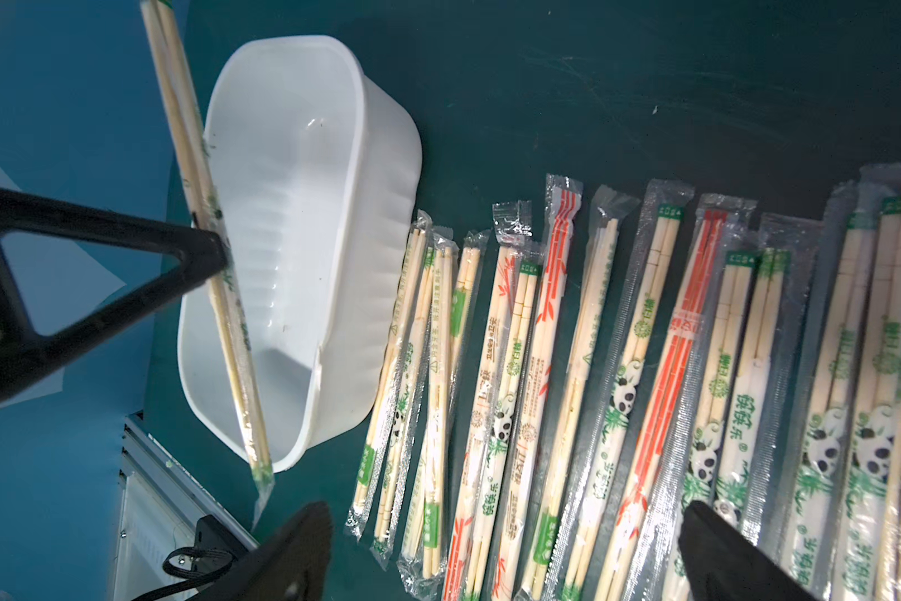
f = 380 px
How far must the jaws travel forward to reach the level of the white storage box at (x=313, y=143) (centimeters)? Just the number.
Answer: 27.2
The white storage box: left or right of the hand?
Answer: left
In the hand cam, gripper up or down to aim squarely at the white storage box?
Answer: up
